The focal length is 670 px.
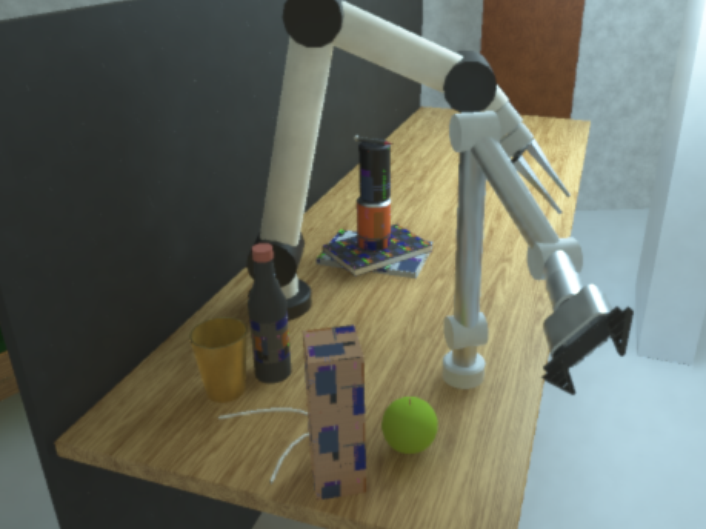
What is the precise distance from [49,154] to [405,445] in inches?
24.20

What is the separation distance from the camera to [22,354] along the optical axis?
0.925 meters

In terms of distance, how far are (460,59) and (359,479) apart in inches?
26.99

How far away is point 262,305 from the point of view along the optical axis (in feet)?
3.386

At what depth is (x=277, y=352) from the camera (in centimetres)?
107.4

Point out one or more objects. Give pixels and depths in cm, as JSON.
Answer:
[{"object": "bottle", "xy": [268, 320], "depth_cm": 104.2}, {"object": "cup", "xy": [223, 360], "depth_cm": 101.4}, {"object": "box", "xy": [336, 411], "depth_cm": 81.9}, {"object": "can", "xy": [372, 225], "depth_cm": 140.4}]

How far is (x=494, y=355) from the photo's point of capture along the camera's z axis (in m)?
1.143

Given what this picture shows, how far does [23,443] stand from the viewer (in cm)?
202.1

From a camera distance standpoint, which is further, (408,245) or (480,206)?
(408,245)

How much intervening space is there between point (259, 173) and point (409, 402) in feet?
2.351

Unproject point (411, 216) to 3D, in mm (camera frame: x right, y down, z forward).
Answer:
(150, -123, 1673)

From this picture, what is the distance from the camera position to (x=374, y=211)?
54.69 inches

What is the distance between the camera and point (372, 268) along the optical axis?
4.573ft

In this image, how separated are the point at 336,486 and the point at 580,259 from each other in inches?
17.14

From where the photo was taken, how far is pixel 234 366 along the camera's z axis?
1.030 m

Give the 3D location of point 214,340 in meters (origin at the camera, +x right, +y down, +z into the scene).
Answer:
(-0.217, 0.120, 1.081)
